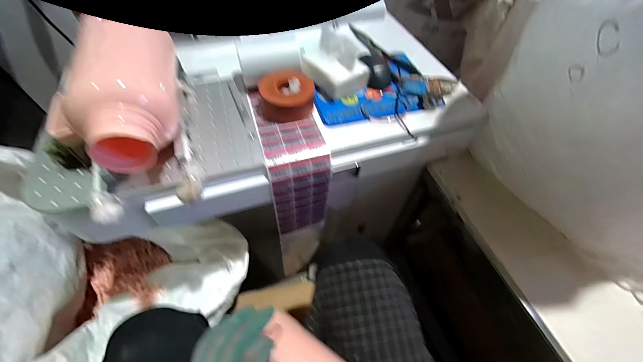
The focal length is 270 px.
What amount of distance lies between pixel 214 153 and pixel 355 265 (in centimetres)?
28.5

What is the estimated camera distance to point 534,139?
1.380 feet

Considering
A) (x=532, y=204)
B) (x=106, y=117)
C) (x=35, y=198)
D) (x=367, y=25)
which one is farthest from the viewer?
(x=367, y=25)

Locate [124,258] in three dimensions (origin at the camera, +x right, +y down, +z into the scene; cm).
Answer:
(-60.6, 23.9, 83.9)

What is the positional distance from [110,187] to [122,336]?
7.95 inches

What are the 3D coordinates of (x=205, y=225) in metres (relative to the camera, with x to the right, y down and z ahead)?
(-0.281, 0.108, 0.662)

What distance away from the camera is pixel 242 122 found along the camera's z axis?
0.484 meters

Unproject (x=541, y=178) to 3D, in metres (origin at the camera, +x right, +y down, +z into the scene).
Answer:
(0.358, -0.003, 0.445)

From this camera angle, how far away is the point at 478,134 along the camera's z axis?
568 millimetres

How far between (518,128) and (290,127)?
0.380m

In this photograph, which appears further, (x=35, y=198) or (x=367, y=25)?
(x=367, y=25)

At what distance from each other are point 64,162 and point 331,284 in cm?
43.0

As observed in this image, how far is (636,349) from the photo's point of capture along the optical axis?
42.3cm

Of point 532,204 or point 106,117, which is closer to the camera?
point 106,117

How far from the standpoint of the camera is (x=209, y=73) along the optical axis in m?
0.571

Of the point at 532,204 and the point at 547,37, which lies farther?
the point at 532,204

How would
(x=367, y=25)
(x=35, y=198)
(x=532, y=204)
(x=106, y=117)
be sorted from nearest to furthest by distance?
(x=106, y=117) → (x=35, y=198) → (x=532, y=204) → (x=367, y=25)

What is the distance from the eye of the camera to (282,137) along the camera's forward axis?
47.4cm

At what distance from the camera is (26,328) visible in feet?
1.639

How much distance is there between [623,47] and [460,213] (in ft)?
1.102

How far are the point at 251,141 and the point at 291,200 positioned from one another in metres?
0.128

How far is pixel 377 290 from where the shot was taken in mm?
401

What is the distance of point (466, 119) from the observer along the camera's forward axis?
55.4 cm
